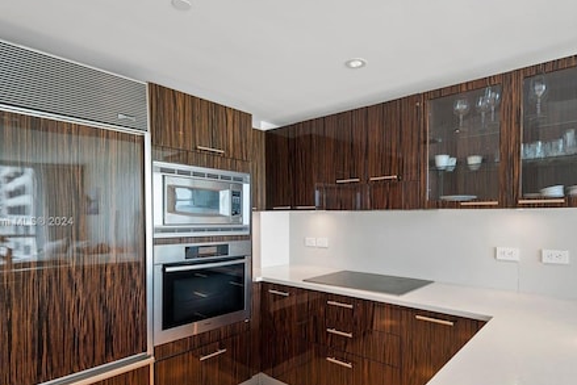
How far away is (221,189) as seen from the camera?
99.0 inches

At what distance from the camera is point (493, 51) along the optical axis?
65.4 inches

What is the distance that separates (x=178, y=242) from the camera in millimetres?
2242

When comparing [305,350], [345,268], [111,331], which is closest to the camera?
[111,331]

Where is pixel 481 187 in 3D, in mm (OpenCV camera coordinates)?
(1168, -27, 1898)

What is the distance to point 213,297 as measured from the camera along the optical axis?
2390 millimetres

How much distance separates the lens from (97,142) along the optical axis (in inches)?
77.0

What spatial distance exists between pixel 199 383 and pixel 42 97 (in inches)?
74.3

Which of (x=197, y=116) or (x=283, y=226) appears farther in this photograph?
(x=283, y=226)

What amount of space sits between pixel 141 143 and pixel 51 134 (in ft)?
1.40

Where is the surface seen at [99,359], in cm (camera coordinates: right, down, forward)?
(-100, 91, 185)

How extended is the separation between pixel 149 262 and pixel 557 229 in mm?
2464

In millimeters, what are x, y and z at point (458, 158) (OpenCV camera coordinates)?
(1075, -209, 2019)

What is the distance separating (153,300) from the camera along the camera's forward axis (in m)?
2.09

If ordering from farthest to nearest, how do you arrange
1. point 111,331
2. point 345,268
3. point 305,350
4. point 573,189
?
point 345,268 → point 305,350 → point 111,331 → point 573,189

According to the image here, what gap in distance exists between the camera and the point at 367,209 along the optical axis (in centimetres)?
241

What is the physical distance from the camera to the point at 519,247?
196 centimetres

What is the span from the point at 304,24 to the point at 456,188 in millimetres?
1301

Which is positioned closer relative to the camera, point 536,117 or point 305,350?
point 536,117

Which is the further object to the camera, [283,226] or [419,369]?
[283,226]

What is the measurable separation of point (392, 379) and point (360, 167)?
4.75 ft

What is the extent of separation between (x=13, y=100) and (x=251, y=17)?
114 centimetres

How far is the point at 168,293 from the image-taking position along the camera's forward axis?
216 cm
